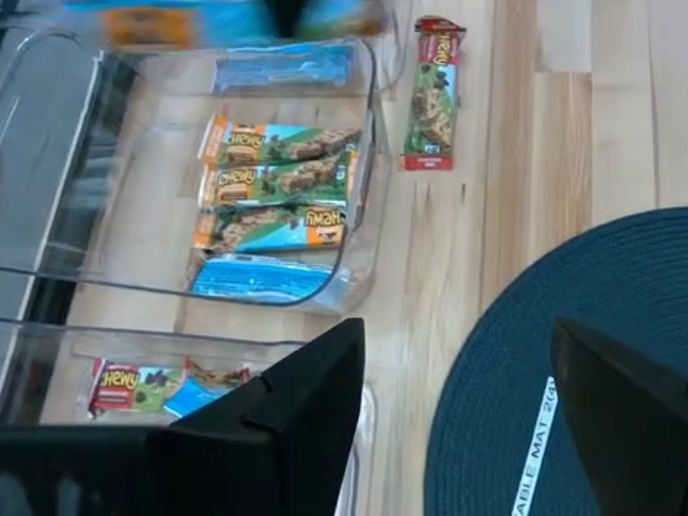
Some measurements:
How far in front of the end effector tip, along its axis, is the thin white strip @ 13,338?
216 mm
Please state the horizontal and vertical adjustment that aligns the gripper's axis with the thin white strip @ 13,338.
319 mm left; 124 mm down
